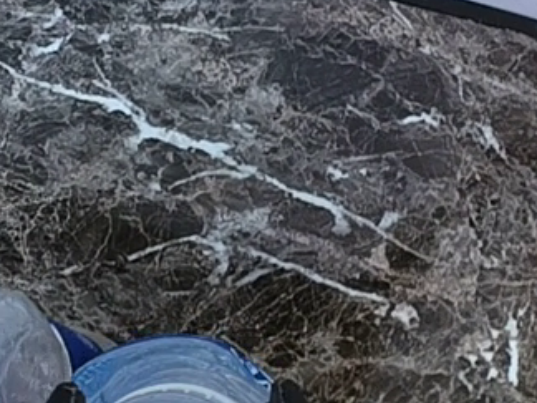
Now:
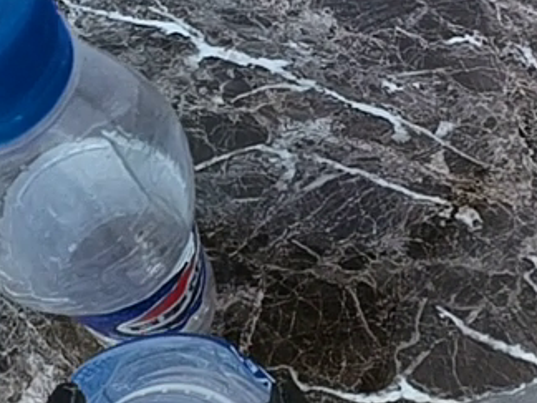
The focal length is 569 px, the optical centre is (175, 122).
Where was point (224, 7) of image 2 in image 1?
[168, 82]
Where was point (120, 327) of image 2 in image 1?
out of view
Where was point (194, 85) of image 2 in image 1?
[133, 169]
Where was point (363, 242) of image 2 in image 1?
[293, 340]
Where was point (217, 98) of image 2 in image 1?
[155, 184]
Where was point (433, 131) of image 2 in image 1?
[376, 223]
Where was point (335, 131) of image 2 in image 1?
[273, 223]
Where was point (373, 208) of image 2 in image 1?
[306, 305]
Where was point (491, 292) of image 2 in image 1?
[422, 392]
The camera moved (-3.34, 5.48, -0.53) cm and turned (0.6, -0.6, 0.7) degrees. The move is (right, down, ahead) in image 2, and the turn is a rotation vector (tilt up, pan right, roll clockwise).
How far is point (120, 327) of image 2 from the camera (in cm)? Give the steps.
In image 1: out of view, so can't triangulate
Estimated depth ≈ 16.2 cm
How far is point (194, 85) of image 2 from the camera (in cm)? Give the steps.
In image 1: (133, 169)
Lens distortion: small
Without the rotation = (133, 169) rotated by (-0.6, 0.6, -0.7) degrees = (140, 175)
Shift in y = 175 − 85 = 90 px
Pixels from centre = 175 − 122 = 53 px
Depth = (focal length × move down − pixels from centre × move ahead) / shift = (569 × 5.48 − 53 × (-0.53)) / 90 = (3118.12 − (-28.09)) / 90 = 3146.21 / 90 = 35.0 cm
